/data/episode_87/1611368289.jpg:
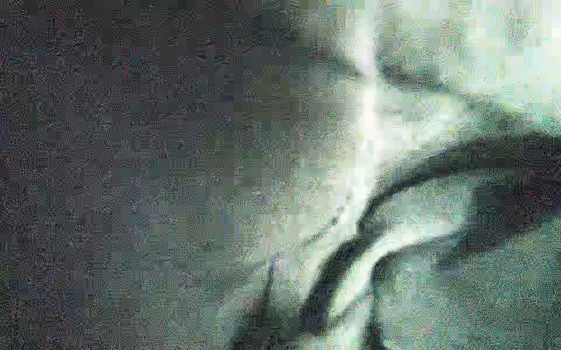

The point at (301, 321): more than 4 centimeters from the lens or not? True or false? true
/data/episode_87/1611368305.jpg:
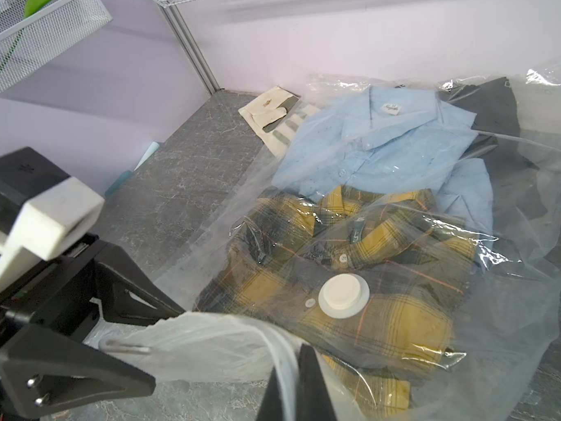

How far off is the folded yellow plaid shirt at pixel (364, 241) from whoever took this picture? 34.4 centimeters
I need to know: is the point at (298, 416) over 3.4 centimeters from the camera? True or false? true
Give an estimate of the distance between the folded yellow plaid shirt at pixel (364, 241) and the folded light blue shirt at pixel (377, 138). 16.9 centimeters
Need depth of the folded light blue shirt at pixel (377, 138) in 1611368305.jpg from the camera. 42.7 centimeters
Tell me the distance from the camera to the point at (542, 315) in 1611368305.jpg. 27.1 centimeters
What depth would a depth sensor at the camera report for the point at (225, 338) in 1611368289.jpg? 5.5 centimeters
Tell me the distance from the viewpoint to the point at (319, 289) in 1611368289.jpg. 7.3 centimeters
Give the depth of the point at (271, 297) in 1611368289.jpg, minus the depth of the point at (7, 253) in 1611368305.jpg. -7.0 centimeters
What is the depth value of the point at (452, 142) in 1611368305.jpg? 36.0 centimeters
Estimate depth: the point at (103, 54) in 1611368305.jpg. 72.2 centimeters
